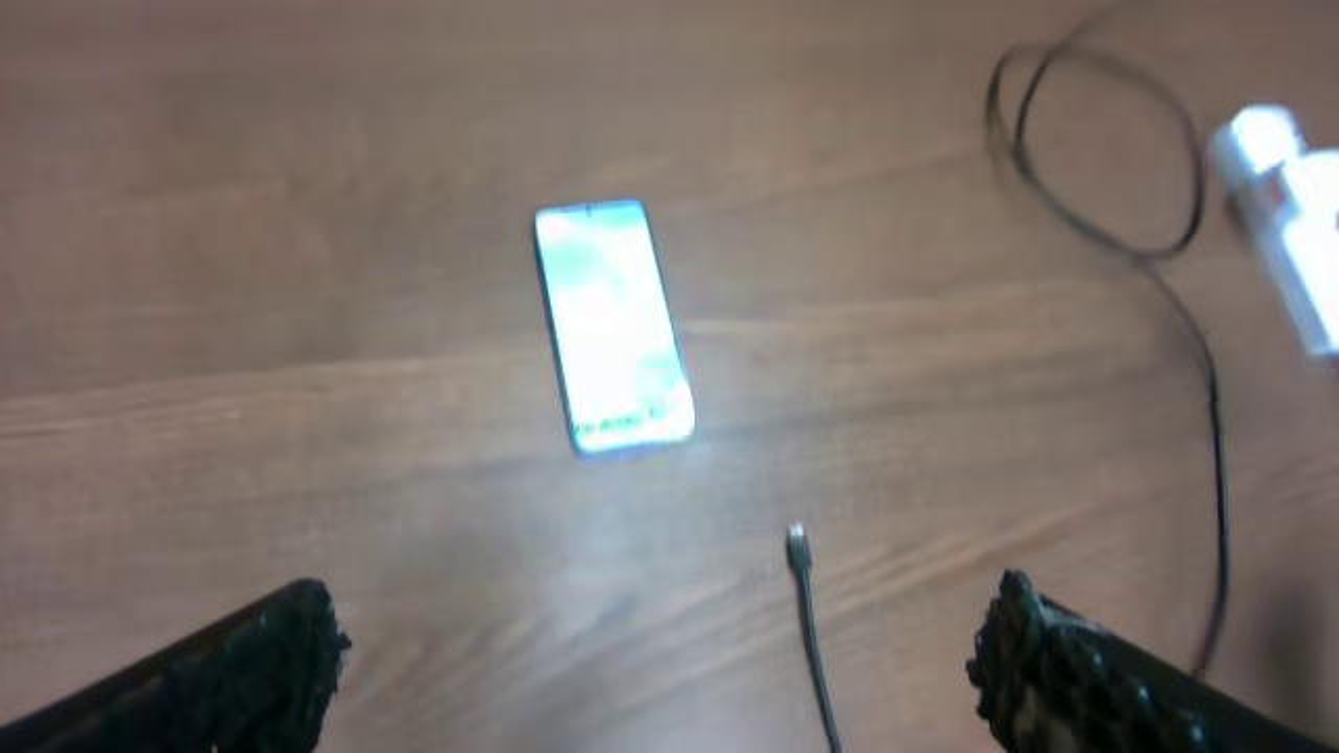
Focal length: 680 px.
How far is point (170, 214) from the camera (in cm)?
39.8
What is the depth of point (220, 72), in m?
0.426
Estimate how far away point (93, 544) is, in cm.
34.9
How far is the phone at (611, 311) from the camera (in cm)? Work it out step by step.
True size: about 15.9 cm
Edge pixels: (592, 204), (636, 445)
Size in the image = sqrt((636 - 592)^2 + (445 - 204)^2) = 245 px
Depth = focal length * true size / size in the image = 680 * 15.9 / 245 = 44.1 cm
